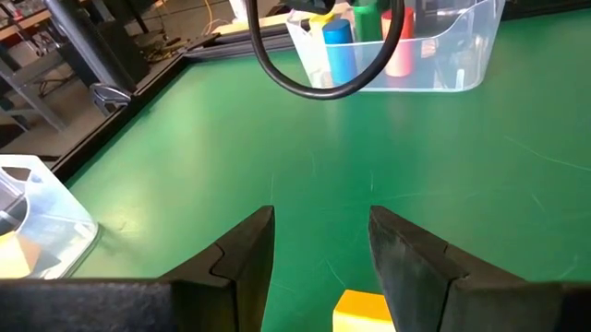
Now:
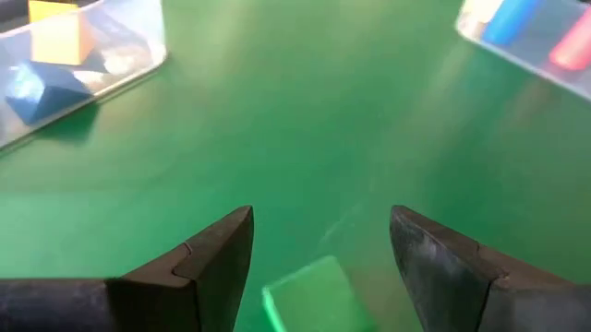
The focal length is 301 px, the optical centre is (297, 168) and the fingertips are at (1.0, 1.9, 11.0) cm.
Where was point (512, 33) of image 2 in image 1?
[350, 72]
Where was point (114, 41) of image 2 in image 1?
[55, 238]
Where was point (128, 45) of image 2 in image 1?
[68, 234]
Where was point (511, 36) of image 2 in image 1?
[351, 74]
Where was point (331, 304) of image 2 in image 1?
out of view
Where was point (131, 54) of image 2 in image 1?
[73, 239]
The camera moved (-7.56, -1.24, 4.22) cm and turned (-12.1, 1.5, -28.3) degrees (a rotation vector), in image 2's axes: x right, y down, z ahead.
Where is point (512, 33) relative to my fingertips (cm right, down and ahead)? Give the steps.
In image 1: (350, 72)
Lens distortion: small
Without the rotation = (350, 72) rotated by (12.1, -1.5, 28.3) degrees = (405, 39)
Parallax in x = 405 − 512 = -107 px
Pixels from centre = 405 − 297 = 108 px
Depth = (focal length × move right − pixels from centre × move ahead) ÷ parallax = (301 × (-7.56) − 108 × 4.22) ÷ (-107) = (-2275.56 − 455.76) ÷ (-107) = -2731.32 ÷ (-107) = 25.5 cm
Right of the camera ≈ 18.5 cm
Down from the camera ≈ -11.7 cm
From the fingertips = (right, down, depth) − fingertips = (18.5, -11.7, 25.5) − (1.0, 1.9, 11.0) = (17.5, -13.6, 14.5) cm
Would the fingertips close on that exact spot? no
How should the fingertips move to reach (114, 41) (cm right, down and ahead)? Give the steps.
In image 1: (55, 238)
Lens distortion: small
Without the rotation = (55, 238) rotated by (12.1, -1.5, 28.3) degrees = (49, 48)
Parallax in x = 49 − 114 = -65 px
Pixels from centre = 49 − 297 = -248 px
Depth = (focal length × move right − pixels from centre × move ahead) ÷ parallax = (301 × (-7.56) − (-248) × 4.22) ÷ (-65) = (-2275.56 − (-1046.56)) ÷ (-65) = -1229 ÷ (-65) = 18.9 cm
Right of the camera ≈ -11.6 cm
Down from the camera ≈ -8.1 cm
From the fingertips = (right, down, depth) − fingertips = (-11.6, -8.1, 18.9) − (1.0, 1.9, 11.0) = (-12.6, -10.0, 7.9) cm
Would the fingertips close on that exact spot? no
